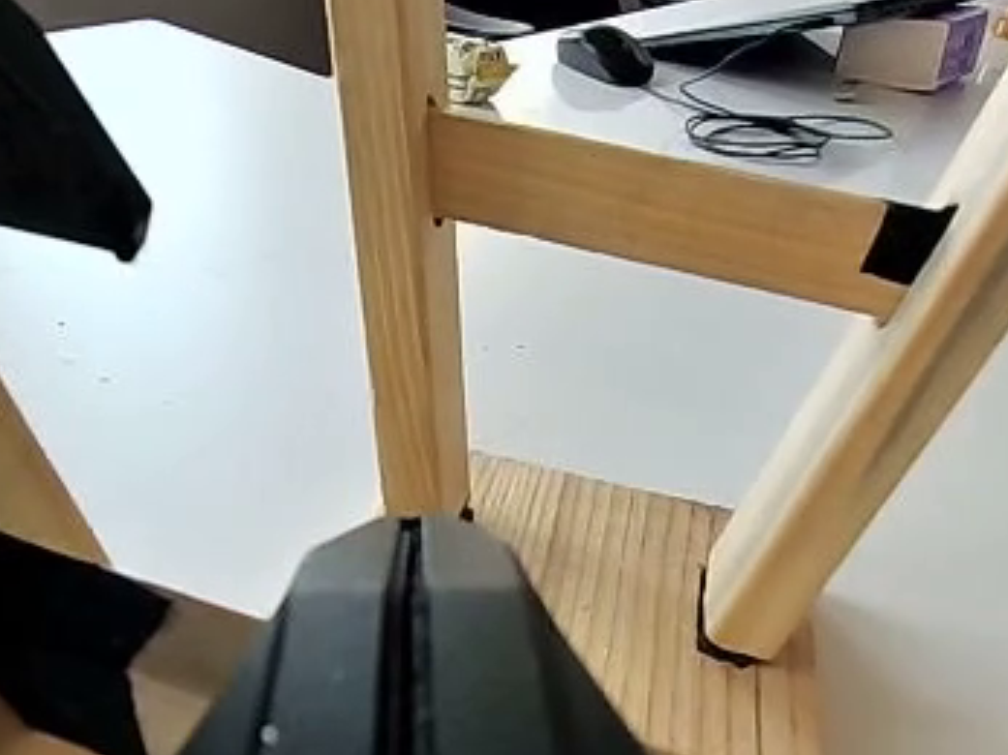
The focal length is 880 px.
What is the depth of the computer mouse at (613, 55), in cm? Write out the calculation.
Real size ≈ 9.2 cm
Edges: (559, 37), (653, 69)
Apparent size = sqrt((653 - 559)^2 + (69 - 37)^2) = 99 px
Distance = focal length * real size / apparent size = 880 * 9.2 / 99 = 81.8 cm
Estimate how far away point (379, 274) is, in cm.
20.9
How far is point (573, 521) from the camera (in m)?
0.297
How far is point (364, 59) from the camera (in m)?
0.181
